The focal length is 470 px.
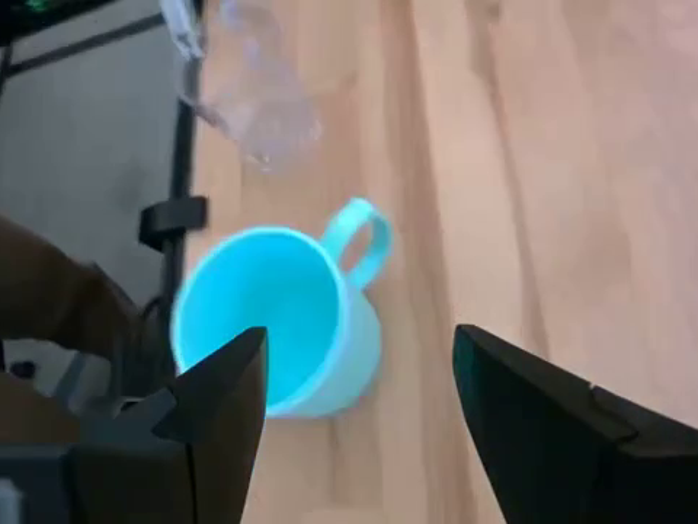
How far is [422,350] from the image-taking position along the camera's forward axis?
0.268 meters

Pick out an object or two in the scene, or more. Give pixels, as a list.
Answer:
- light-blue handled mug (277, 335)
- clear glass (262, 124)

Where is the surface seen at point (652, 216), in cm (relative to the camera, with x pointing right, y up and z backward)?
(15.7, 2.4, -25.4)

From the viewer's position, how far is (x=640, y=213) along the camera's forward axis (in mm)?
256

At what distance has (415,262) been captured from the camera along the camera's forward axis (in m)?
0.284

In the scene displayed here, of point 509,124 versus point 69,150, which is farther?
point 69,150

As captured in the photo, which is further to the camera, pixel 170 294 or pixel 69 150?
pixel 69 150

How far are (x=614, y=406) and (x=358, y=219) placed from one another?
15.5 centimetres

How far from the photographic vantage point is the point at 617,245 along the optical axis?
255mm

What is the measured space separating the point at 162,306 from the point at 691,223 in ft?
1.046

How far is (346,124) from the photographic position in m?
0.326

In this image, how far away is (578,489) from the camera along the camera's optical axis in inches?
2.58

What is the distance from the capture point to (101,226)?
58.29 inches

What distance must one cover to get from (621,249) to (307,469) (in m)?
0.208

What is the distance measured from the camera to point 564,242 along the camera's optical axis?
263 millimetres

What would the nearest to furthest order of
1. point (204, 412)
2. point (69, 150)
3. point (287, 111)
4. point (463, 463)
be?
point (204, 412) → point (463, 463) → point (287, 111) → point (69, 150)

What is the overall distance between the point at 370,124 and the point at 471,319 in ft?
0.482

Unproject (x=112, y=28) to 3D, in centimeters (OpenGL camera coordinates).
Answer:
(-93.1, 92.0, -177.8)
